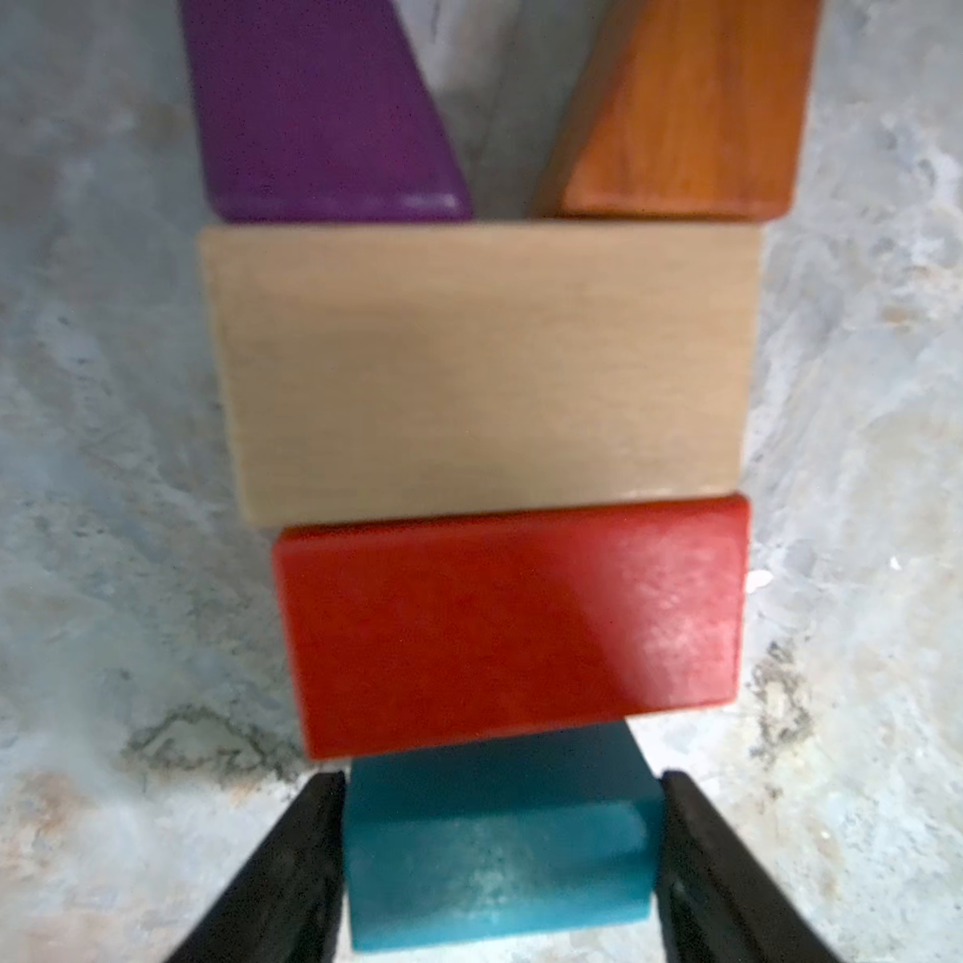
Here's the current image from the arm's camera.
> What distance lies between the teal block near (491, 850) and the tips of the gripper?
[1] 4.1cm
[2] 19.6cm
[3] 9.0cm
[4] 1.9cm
[4] 1.9cm
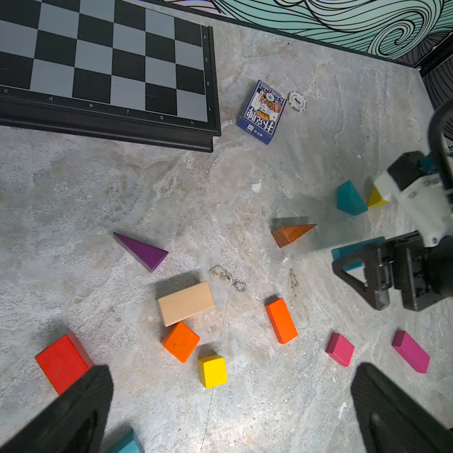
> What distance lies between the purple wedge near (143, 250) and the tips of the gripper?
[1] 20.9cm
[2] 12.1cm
[1] 20.9cm
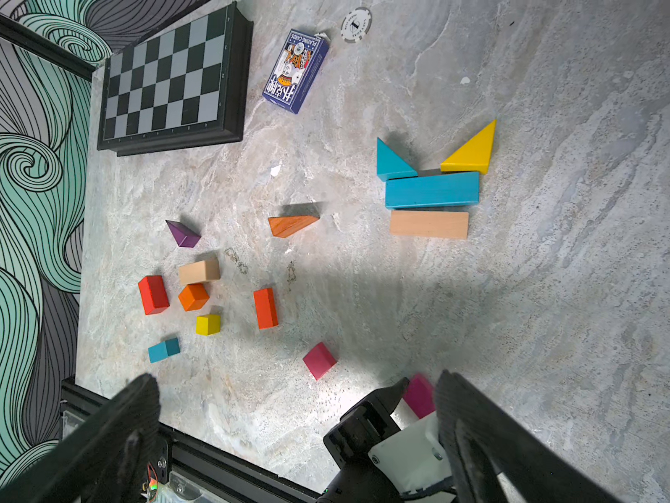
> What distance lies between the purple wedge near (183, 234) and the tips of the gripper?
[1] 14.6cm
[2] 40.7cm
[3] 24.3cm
[2] 40.7cm
